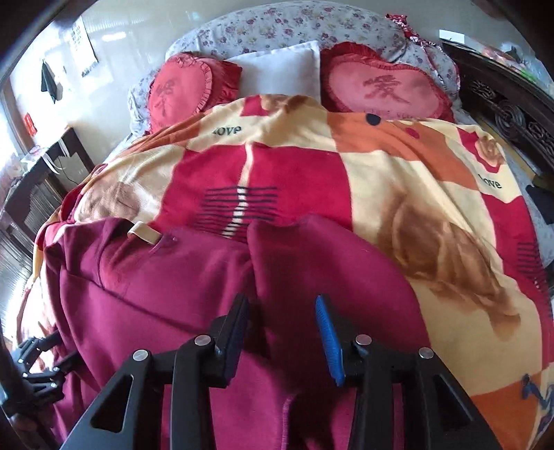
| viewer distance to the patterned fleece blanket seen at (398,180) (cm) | 22.0 |
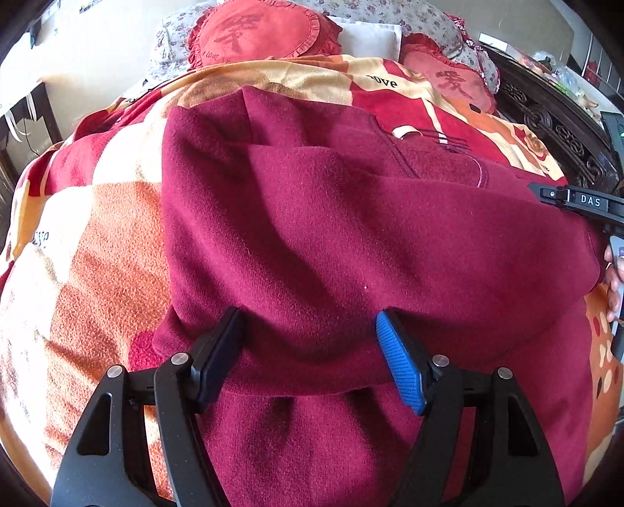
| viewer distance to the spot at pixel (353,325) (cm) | 11.0 |
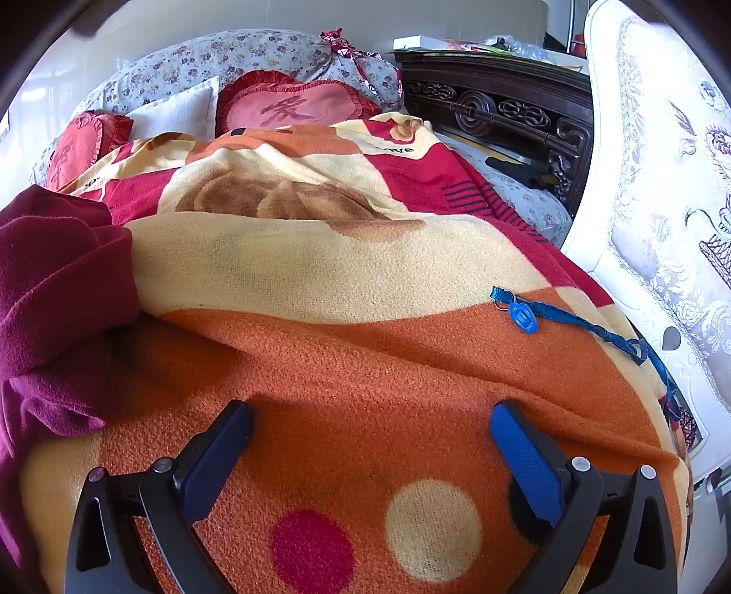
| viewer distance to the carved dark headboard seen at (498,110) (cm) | 57.7 |
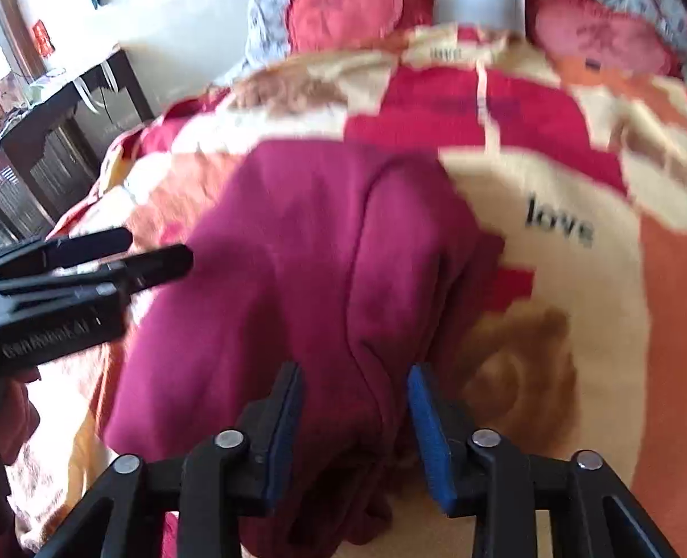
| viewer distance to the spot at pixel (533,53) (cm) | 43.5 |
